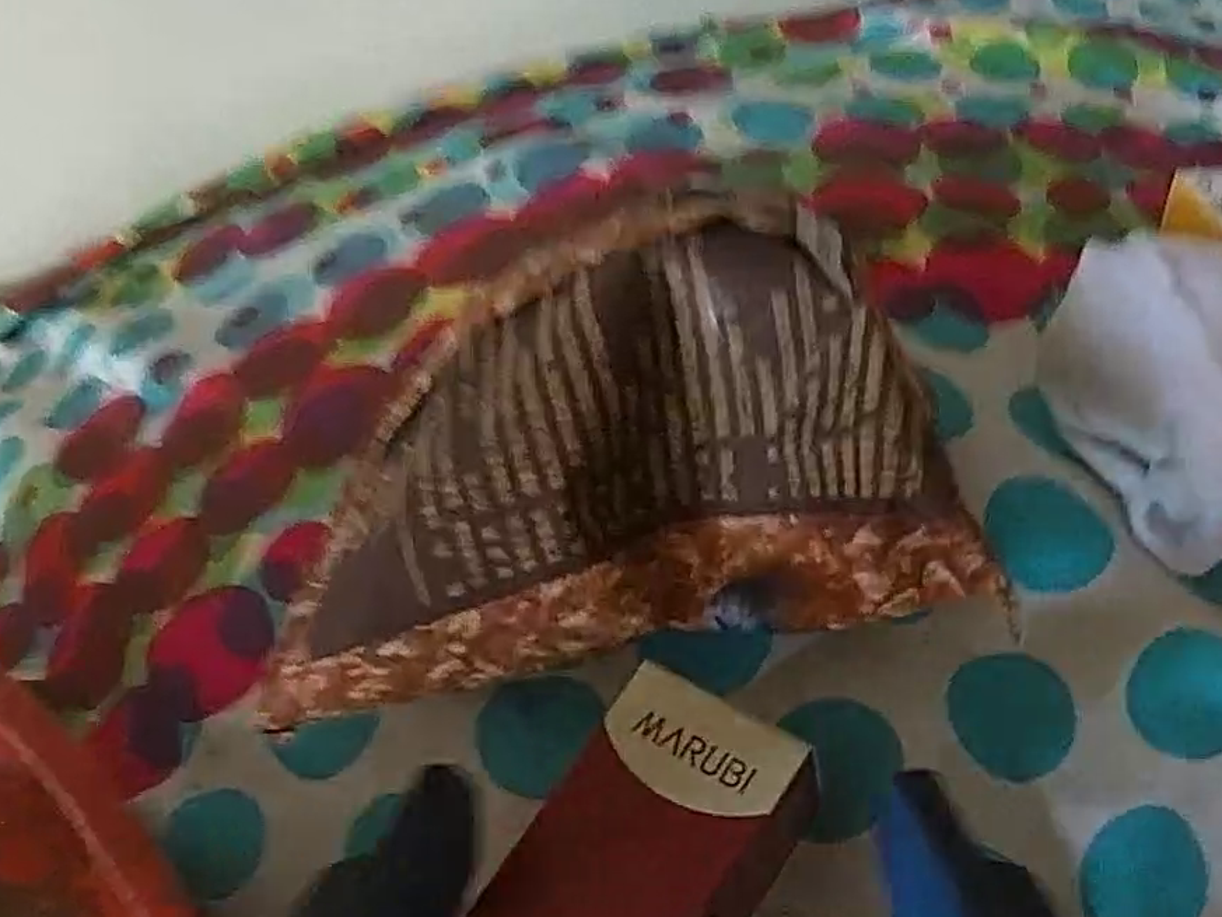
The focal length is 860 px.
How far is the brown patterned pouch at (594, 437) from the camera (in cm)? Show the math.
Actual size ≈ 6.1 cm
Opposite edges: (560, 248), (631, 642)
Apparent size = √((631 - 560)² + (642 - 248)²) = 400 px
Depth = focal length × actual size / apparent size = 860 × 6.1 / 400 = 13.1 cm
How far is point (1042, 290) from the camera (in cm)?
18.8
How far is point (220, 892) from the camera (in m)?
0.140
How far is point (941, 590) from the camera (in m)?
0.114
